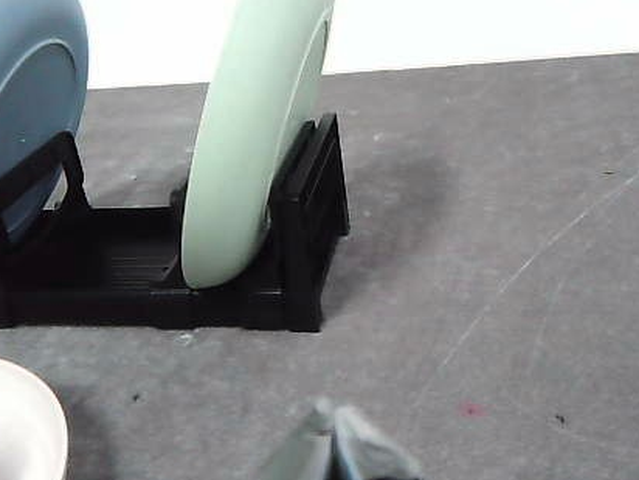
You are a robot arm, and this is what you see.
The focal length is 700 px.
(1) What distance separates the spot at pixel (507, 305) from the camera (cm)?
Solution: 36 centimetres
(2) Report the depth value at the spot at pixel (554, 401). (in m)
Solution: 0.30 metres
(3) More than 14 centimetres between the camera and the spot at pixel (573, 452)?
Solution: Yes
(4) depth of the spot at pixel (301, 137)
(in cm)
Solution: 38 centimetres
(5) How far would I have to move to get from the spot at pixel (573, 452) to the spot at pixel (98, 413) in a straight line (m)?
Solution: 0.21 metres
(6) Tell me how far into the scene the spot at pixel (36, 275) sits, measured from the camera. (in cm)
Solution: 42 centimetres
